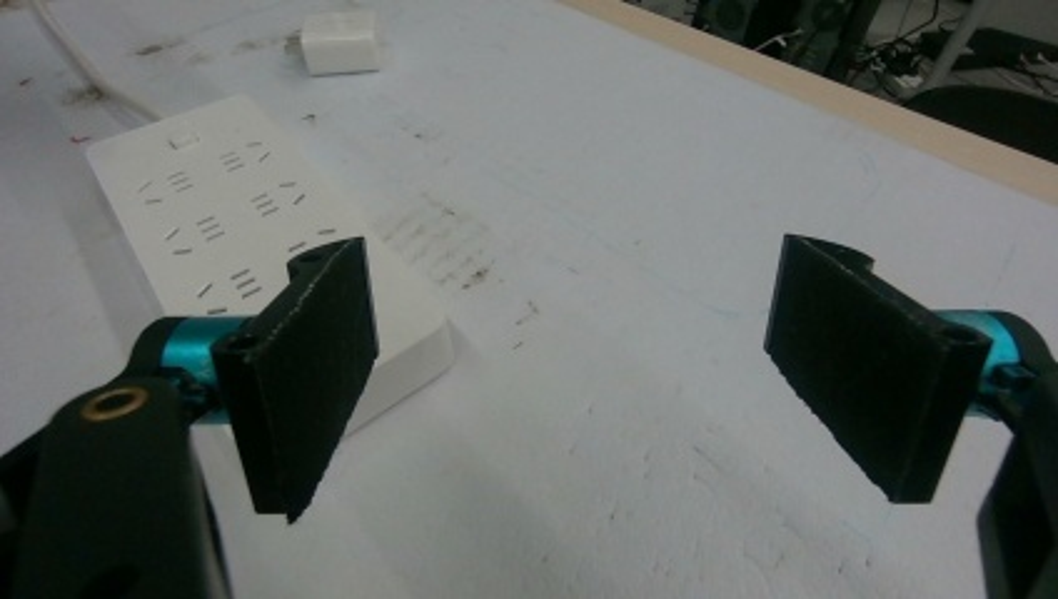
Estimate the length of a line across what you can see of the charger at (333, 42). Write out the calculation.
Real span ≈ 5.2 cm
Endpoints: (300, 46), (377, 39)
Span in pixels = √((377 - 300)² + (46 - 39)²) = 77 px
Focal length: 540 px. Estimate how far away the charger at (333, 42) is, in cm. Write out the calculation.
Distance from the camera = focal length × real span / span in pixels = 540 × 5.2 / 77 = 36.5 cm
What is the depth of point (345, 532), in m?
0.19
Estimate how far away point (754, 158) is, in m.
0.33
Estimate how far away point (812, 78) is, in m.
0.40
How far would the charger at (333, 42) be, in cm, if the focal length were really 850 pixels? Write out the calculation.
Distance from the camera = focal length × real span / span in pixels = 850 × 5.2 / 77 = 57.4 cm
